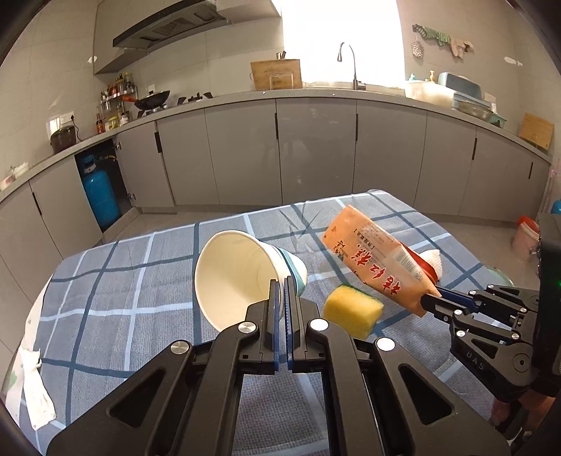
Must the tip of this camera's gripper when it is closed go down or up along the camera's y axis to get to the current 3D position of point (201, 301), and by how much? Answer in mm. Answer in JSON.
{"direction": "down", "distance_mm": 19}

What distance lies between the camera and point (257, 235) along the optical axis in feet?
1.264

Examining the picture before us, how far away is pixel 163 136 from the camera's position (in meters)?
1.194

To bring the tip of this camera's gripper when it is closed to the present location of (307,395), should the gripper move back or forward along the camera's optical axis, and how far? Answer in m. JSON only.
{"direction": "forward", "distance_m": 0.033}

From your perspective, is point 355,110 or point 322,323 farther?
point 355,110

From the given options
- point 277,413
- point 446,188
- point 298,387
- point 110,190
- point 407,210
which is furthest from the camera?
point 110,190

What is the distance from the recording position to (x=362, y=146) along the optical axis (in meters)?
1.054

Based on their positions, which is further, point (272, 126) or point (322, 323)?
point (272, 126)

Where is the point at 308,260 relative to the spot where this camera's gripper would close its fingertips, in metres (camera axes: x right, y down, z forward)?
(0.046, 0.011, 0.193)

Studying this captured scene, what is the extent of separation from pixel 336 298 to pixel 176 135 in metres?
1.384

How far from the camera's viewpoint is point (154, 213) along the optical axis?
1.609m

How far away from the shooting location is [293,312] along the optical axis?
90 mm

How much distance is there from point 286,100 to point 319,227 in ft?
2.946

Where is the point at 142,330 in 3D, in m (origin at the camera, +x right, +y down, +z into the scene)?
(-0.183, 0.136, 0.228)

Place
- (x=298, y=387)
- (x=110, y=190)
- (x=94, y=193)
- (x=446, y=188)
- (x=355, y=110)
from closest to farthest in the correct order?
(x=298, y=387) < (x=355, y=110) < (x=446, y=188) < (x=94, y=193) < (x=110, y=190)

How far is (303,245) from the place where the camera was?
35.5 cm

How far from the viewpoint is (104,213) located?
1293 mm

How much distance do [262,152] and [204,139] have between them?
14.49 inches

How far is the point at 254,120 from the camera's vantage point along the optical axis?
107.7 centimetres

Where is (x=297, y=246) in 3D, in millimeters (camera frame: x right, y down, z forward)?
(31, 26, 352)

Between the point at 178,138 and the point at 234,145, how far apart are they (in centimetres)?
38.9

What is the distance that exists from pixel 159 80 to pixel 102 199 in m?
1.196

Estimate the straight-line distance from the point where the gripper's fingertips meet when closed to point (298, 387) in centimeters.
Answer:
12.8

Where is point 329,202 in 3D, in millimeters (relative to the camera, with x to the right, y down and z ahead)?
(115, -62, 470)

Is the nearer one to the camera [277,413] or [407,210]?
[277,413]

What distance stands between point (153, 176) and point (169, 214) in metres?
0.339

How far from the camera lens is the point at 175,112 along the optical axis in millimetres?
1085
